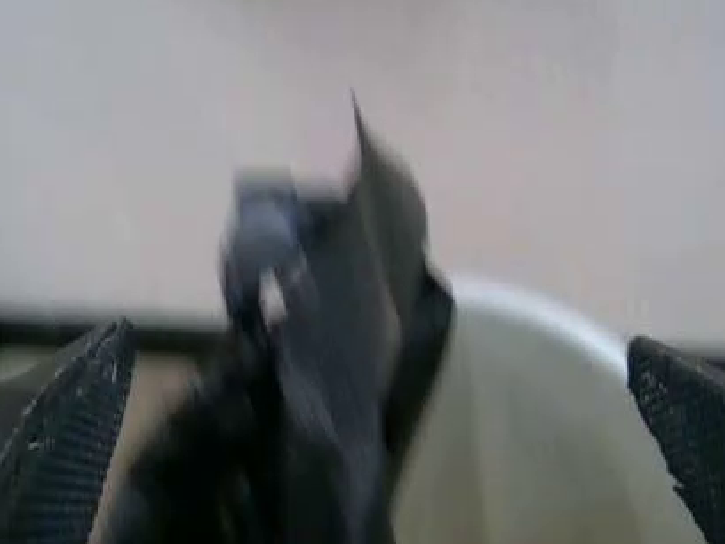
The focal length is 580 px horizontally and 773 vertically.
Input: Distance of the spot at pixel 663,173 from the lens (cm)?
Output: Approximately 48.8 cm.
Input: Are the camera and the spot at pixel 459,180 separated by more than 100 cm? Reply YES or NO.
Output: NO
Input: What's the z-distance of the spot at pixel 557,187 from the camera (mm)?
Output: Roughly 510 mm from the viewpoint.
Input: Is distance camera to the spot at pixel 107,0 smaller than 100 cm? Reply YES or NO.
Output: YES
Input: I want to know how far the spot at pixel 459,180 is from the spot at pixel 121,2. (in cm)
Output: They're about 31.1 cm apart.
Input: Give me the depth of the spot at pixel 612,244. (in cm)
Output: Estimated at 52.8 cm.
